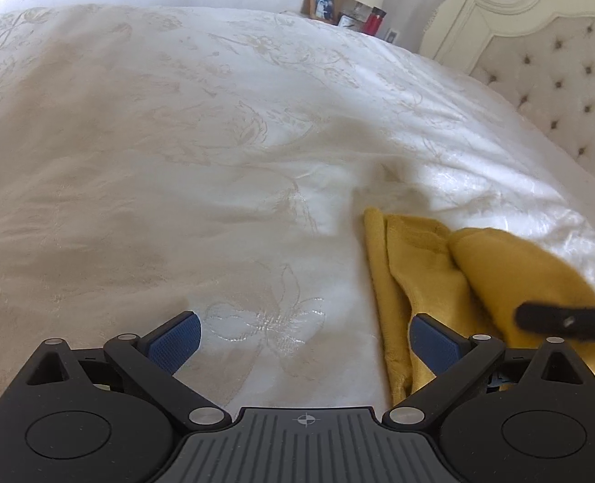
What distance is there between the spot at pixel (213, 125) and the spot at pixel (28, 204)? [centimeters]
16.8

How far from the camera would you say the spot at pixel (28, 204) is? [centimeters]
15.5

Estimate depth: the spot at pixel (213, 125). [centimeters]
27.4

